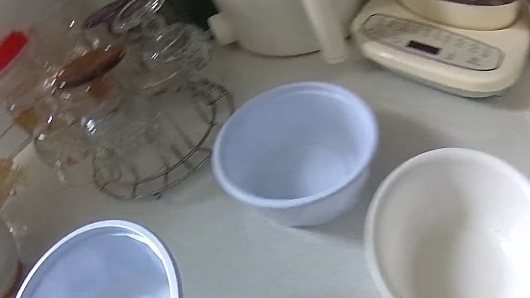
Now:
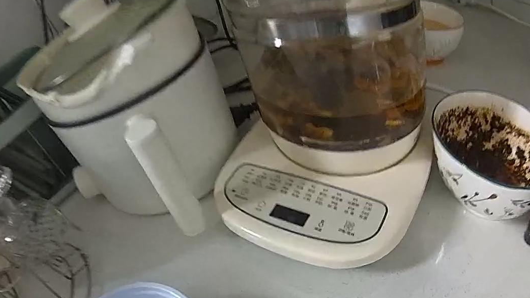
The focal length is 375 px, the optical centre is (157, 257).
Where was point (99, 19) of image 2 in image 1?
out of view
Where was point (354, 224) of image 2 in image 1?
[478, 59]
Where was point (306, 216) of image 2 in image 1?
[437, 49]
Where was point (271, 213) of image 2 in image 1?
[407, 45]
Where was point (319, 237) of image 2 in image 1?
[452, 63]
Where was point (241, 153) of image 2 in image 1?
[371, 7]
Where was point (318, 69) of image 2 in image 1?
out of view
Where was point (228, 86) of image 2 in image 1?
out of view
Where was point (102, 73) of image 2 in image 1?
out of view
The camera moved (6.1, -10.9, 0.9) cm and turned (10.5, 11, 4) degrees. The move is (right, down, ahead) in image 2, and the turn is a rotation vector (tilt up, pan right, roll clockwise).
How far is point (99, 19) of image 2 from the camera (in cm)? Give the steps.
Same point in image 1: out of view, so can't triangulate
Depth ≈ 26.7 cm
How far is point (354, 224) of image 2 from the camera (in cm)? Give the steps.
Same point in image 1: (478, 59)
Lens distortion: too large to triangulate
Depth ≈ 24.0 cm
